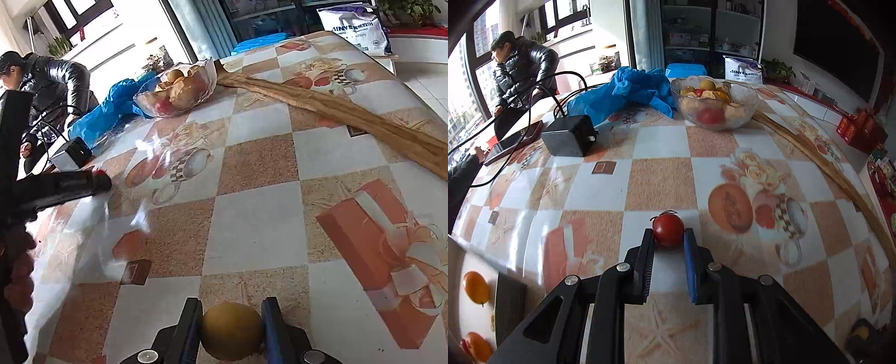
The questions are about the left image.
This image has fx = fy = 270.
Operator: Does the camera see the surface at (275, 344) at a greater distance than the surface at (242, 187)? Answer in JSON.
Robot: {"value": false}
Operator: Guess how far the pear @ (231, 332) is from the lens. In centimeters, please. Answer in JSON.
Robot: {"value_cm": 9.1}
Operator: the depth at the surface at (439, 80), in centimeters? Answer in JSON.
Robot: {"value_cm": 123.5}
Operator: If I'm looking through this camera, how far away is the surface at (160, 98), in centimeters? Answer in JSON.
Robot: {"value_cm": 34.1}
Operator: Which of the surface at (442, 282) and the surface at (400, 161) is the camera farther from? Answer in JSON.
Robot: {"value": "surface at (400, 161)"}
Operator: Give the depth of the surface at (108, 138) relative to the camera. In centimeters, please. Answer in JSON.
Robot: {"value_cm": 42.9}
